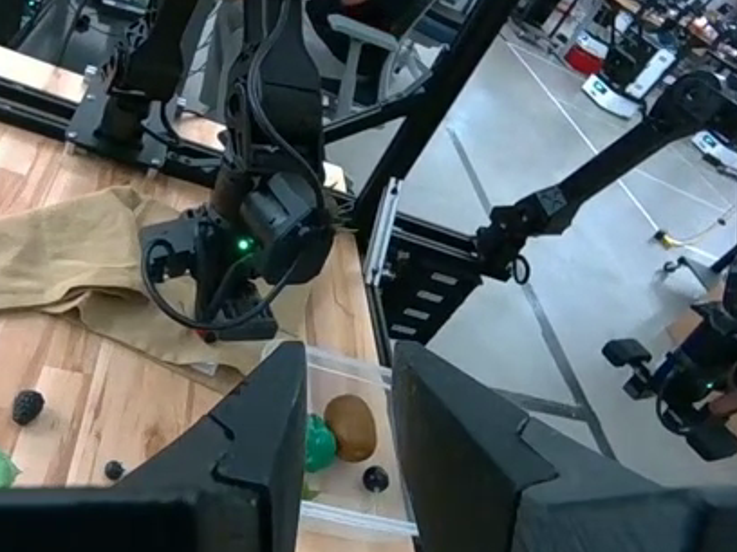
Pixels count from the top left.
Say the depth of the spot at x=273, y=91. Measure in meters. approximately 0.453 m
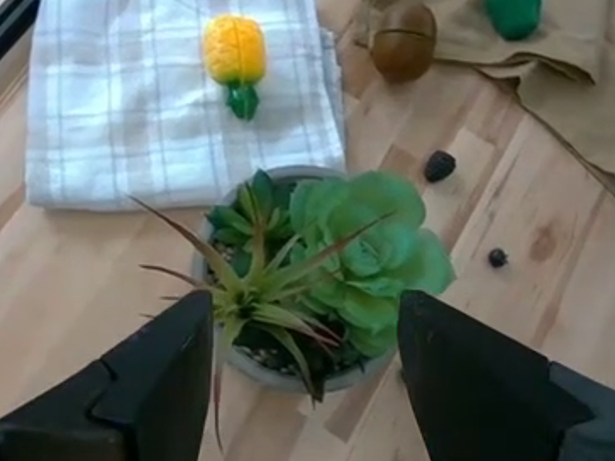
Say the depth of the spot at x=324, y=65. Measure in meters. approximately 0.478 m
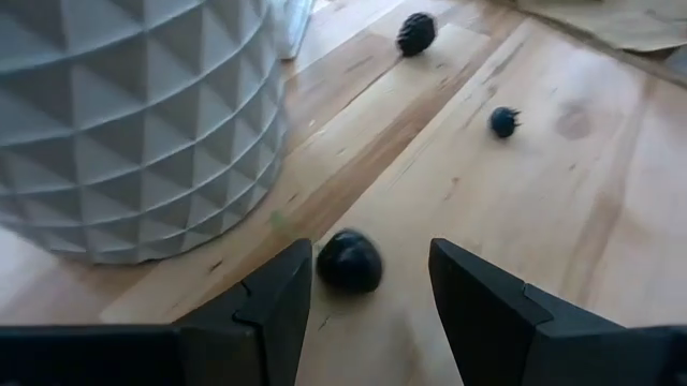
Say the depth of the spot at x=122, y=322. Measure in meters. approximately 0.129 m
